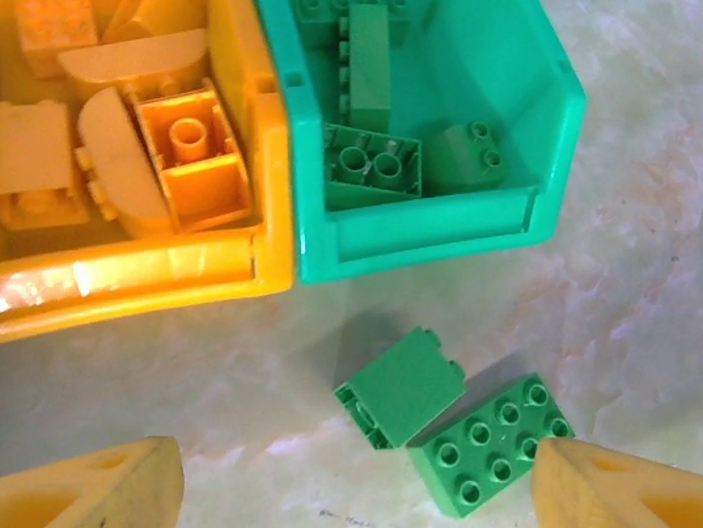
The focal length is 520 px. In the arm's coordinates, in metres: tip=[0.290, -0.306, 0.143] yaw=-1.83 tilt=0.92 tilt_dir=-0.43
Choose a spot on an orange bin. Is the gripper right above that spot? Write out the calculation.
Orange bin: pixel (5, 283)
Spot straight below the gripper: (288, 459)
Gap right in the image ~ -0.101 m
Gap up in the image ~ 0.050 m
Image right, in the arm's axes = (cos(yaw), sin(yaw)) = (cos(-1.83), sin(-1.83)) = (-0.256, -0.967)
Image up, in the arm's axes = (-sin(yaw), cos(yaw)) = (0.967, -0.256)
Move = gap right * image right + gap up * image up = -0.101 * (-0.256, -0.967) + 0.050 * (0.967, -0.256) = (0.074, 0.085) m
Target = tip + move = (0.290, -0.306) + (0.074, 0.085) = (0.364, -0.221) m
Length of the move = sqrt(0.074**2 + 0.085**2) = 0.113 m
Lined up (within 0.02 m)? 0.113 >= 0.02, so no
